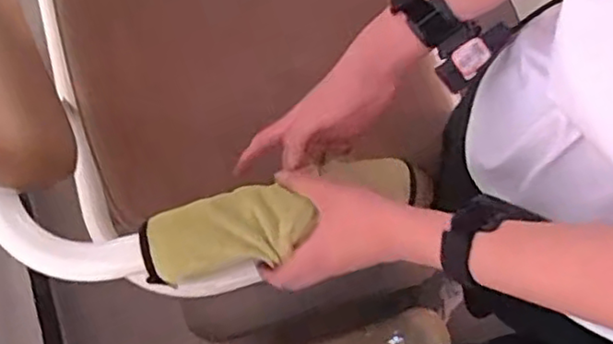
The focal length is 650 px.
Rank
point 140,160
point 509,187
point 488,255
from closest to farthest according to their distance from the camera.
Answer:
point 488,255
point 509,187
point 140,160

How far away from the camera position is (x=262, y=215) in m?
0.56

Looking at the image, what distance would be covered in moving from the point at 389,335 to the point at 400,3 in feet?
2.31

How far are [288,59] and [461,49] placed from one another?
55.7cm

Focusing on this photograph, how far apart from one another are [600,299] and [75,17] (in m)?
0.81

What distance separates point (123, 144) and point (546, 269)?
2.275 feet

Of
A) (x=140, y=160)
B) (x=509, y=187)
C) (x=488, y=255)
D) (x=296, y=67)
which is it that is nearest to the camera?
(x=488, y=255)

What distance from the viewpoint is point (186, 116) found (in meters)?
1.01

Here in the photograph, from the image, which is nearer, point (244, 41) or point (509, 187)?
point (509, 187)

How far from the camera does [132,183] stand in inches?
38.08

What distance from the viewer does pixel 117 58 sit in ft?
3.20

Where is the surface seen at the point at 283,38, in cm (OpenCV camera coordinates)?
(-3.9, -22.4, 108.6)

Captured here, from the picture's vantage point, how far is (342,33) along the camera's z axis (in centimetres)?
110.3

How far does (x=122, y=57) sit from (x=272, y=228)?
1.764ft

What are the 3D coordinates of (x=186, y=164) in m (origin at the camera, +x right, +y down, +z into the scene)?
(-0.186, -0.011, 1.005)

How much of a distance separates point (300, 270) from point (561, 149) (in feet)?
0.78

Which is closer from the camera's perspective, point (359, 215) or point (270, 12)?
point (359, 215)

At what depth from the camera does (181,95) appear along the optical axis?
101.1 centimetres

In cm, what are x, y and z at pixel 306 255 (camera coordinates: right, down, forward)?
(0.0, 7.3, 56.7)

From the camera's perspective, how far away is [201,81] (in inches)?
40.49

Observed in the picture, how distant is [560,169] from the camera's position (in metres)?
0.49

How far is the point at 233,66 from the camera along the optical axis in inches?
41.49

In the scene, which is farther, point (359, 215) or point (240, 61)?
point (240, 61)
